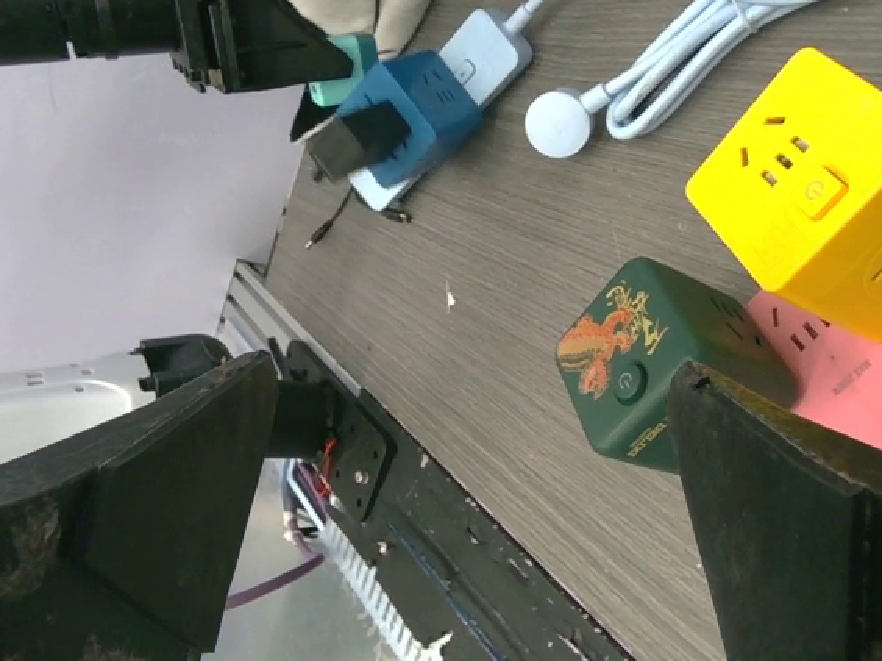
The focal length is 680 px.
(1) Tell me the sideways offset of the teal plug at pixel (x=331, y=91) relative to the end effector. Use mm.
Solution: left by 95
(2) remaining gripper advance to the teal plug at pixel (x=331, y=91)? Use mm. Leave out the unit.
Solution: 306
